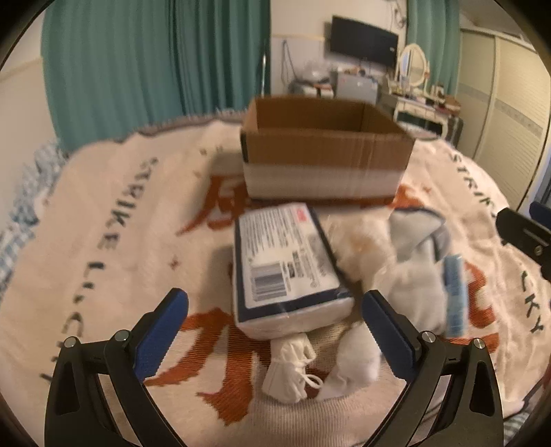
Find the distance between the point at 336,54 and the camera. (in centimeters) About 145.0 centimetres.
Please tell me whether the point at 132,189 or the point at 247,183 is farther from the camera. The point at 132,189.
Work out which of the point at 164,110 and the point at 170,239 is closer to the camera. The point at 170,239.
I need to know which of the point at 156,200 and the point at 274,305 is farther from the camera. The point at 156,200.
